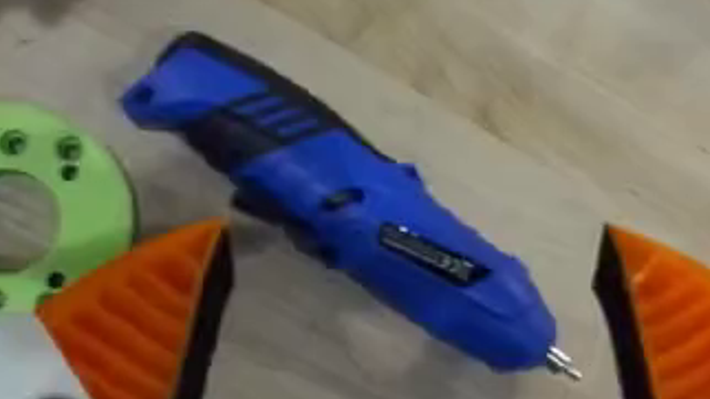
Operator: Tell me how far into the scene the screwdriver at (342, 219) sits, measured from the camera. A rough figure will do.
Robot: ~0.31 metres
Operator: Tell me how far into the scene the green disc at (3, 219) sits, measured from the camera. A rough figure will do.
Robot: ~0.31 metres
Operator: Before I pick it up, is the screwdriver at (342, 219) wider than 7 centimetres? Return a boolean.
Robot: false
